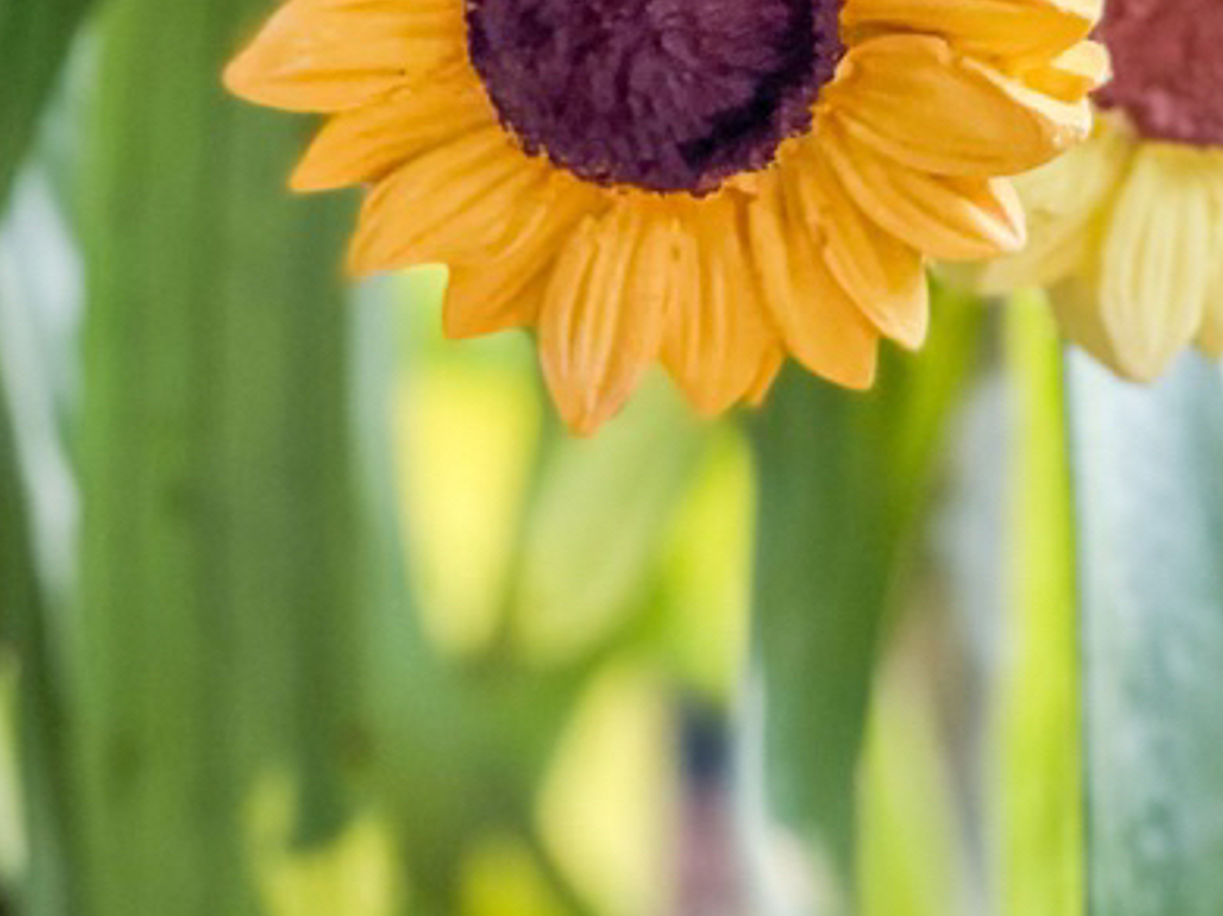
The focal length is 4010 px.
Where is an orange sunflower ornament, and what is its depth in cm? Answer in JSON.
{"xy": [675, 1], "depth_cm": 27.2}
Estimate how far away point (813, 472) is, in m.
0.36
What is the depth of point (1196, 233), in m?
0.30
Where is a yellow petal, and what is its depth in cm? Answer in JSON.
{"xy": [948, 108], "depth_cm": 27.3}
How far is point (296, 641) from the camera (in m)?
0.36
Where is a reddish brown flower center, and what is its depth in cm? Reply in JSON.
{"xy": [653, 7], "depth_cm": 27.2}
